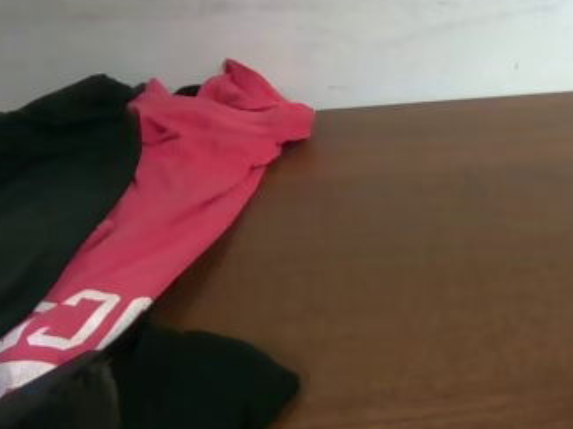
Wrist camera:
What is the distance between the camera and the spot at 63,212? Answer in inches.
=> 17.5 in
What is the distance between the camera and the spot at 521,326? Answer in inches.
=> 12.3 in
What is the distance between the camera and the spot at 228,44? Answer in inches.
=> 23.7 in
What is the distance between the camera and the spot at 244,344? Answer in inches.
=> 13.1 in
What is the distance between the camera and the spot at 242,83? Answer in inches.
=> 23.4 in
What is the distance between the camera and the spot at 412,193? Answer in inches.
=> 17.7 in
